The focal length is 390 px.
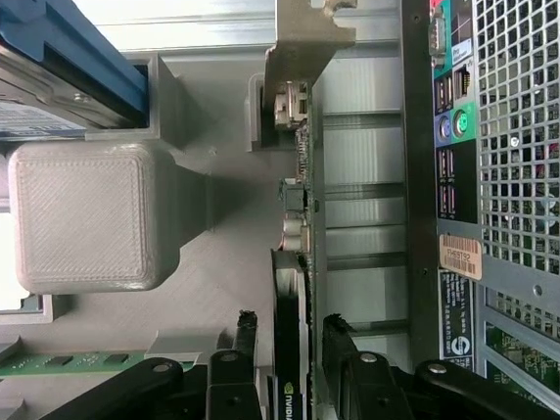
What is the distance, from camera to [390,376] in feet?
0.308

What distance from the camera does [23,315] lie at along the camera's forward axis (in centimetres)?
19.4

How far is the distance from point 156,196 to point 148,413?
2.07 inches

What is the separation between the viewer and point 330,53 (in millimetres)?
99

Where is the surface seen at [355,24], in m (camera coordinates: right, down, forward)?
(0.043, -0.104, 0.216)

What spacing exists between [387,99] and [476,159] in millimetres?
70

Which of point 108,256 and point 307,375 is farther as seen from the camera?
point 307,375

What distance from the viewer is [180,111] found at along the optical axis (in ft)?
0.662

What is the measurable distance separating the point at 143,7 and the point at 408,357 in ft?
0.802

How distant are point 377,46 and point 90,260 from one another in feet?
0.656

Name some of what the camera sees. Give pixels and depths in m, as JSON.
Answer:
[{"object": "silver bracket", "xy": [305, 38], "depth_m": 0.090}]

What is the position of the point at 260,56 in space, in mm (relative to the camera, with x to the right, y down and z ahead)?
(-11, -86, 214)

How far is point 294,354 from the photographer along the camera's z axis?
138mm

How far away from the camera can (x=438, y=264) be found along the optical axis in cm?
20.5

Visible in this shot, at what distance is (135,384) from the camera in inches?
3.44

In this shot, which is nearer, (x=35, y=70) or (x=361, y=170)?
(x=35, y=70)

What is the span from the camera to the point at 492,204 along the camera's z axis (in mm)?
157

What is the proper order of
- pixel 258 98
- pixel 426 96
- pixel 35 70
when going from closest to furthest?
pixel 35 70 < pixel 258 98 < pixel 426 96
